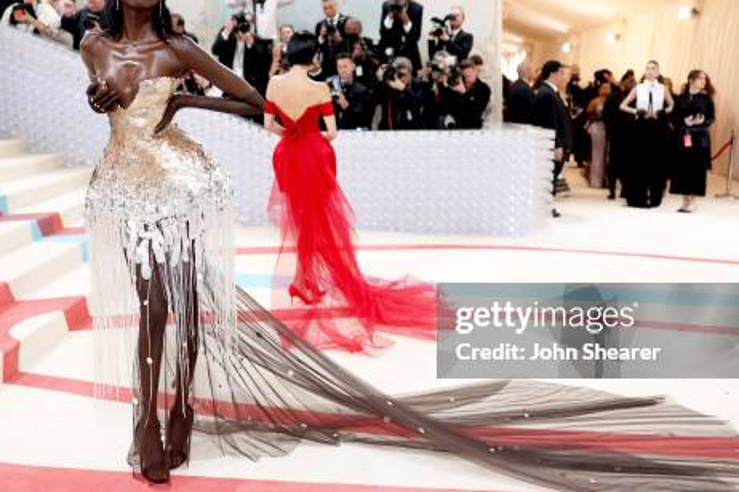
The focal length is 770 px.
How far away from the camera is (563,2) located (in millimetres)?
18023

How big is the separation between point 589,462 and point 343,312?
189 centimetres

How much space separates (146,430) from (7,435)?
27.2 inches

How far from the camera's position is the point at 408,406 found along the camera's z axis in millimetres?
2926

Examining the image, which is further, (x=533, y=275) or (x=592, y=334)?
(x=533, y=275)

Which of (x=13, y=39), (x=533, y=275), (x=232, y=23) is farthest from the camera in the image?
(x=232, y=23)

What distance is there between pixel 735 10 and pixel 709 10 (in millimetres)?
1006

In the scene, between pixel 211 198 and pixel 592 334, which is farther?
pixel 592 334

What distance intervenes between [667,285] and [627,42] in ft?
42.4

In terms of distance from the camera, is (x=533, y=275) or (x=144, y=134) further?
(x=533, y=275)

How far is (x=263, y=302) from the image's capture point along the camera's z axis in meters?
4.62

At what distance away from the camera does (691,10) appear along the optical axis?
13410 mm

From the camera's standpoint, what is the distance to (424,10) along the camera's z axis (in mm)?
9646

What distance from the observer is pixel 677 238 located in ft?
23.2

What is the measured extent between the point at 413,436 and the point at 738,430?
1.28 m

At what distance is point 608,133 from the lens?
10.2 meters

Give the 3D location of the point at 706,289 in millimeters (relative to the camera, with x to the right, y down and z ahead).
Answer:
(2200, 286, 5131)

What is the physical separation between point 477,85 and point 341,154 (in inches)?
68.7

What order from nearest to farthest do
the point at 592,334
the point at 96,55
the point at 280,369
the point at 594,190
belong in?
the point at 96,55, the point at 280,369, the point at 592,334, the point at 594,190

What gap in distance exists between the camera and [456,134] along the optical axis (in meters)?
6.96

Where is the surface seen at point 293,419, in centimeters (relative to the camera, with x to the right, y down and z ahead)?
(-28, 65, 290)

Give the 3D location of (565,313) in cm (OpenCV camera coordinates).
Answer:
(105, 36, 418)

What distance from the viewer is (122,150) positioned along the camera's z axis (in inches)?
96.7
